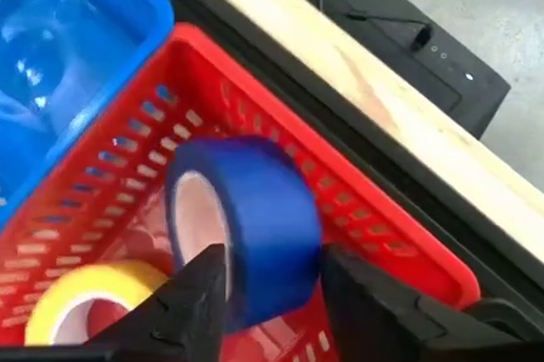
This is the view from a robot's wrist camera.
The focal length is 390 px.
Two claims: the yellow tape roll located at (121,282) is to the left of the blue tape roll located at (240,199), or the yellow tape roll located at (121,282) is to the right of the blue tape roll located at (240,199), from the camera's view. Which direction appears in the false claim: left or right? right
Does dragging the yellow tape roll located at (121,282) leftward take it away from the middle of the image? yes
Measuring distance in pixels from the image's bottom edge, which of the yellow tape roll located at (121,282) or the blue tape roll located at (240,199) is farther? the blue tape roll
